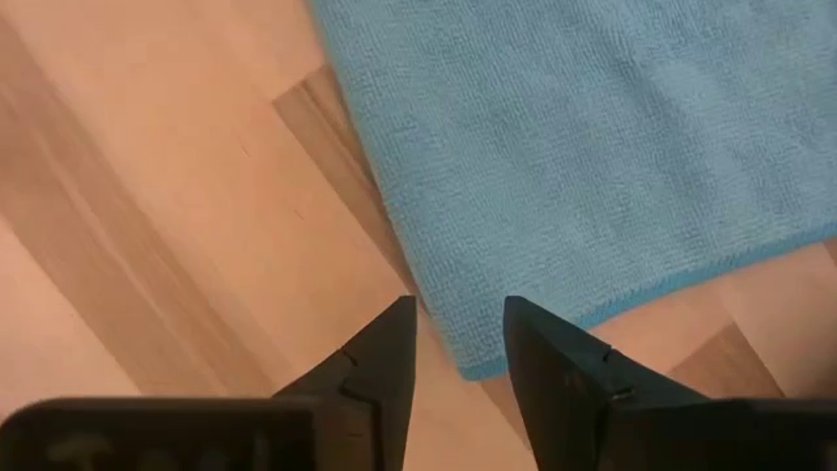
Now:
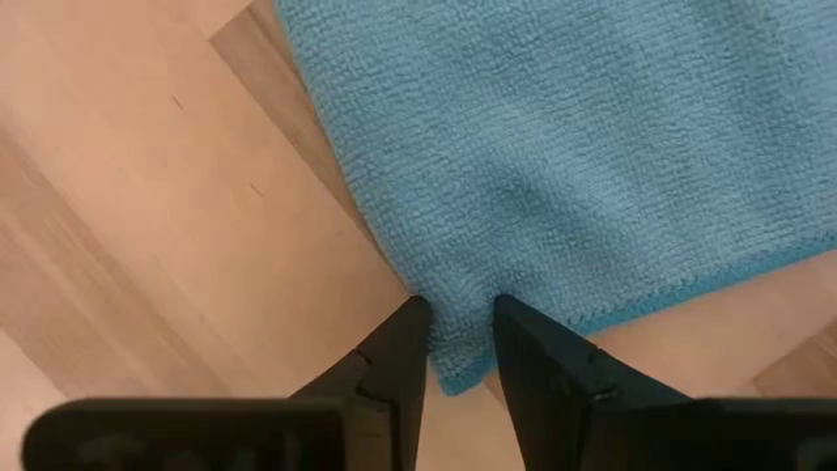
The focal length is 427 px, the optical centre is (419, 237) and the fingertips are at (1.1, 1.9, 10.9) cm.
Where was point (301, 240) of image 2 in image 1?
[332, 255]
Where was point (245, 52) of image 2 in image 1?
[300, 116]
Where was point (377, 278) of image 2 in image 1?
[389, 286]
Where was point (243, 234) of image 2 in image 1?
[287, 250]
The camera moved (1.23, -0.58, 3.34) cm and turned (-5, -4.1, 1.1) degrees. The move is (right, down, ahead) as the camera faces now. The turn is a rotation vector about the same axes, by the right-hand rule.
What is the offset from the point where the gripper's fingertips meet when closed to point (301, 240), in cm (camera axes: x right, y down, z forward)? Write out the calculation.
In image 1: (332, 255)
Lens distortion: small
Corrected for the turn = (332, 255) rotated by (5, 4.1, -1.1) degrees = (363, 219)
Parallax in x = 363 - 301 = 62 px
Pixels from centre = 363 - 419 = -56 px
Depth = (focal length * move right - pixels from centre * move ahead) / parallax = (427 * 1.23 - (-56) * 3.34) / 62 = (525.21 - (-187.04)) / 62 = 712.25 / 62 = 11.5 cm
Right of the camera = (x - centre x) * depth / focal length = (301 - 419) * 11.5 / 427 = -3.2 cm
Down from the camera = (y - centre y) * depth / focal length = (240 - 237) * 11.5 / 427 = 0.1 cm
Offset = (right, down, depth) - fingertips = (-3.2, 0.1, 11.5) - (1.1, 1.9, 10.9) = (-4.3, -1.8, 0.6) cm
Between the fingers? maybe
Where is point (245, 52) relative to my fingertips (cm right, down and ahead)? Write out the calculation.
In image 1: (300, 116)
Lens distortion: small
Corrected for the turn = (300, 116) rotated by (5, 4.1, -1.1) degrees = (327, 79)
Parallax in x = 327 - 245 = 82 px
Pixels from centre = 327 - 419 = -92 px
Depth = (focal length * move right - pixels from centre * move ahead) / parallax = (427 * 1.23 - (-92) * 3.34) / 82 = (525.21 - (-307.28)) / 82 = 832.49 / 82 = 10.2 cm
Right of the camera = (x - centre x) * depth / focal length = (245 - 419) * 10.2 / 427 = -4.2 cm
Down from the camera = (y - centre y) * depth / focal length = (52 - 237) * 10.2 / 427 = -4.4 cm
Offset = (right, down, depth) - fingertips = (-4.2, -4.4, 10.2) - (1.1, 1.9, 10.9) = (-5.3, -6.3, -0.7) cm
Between the fingers? no
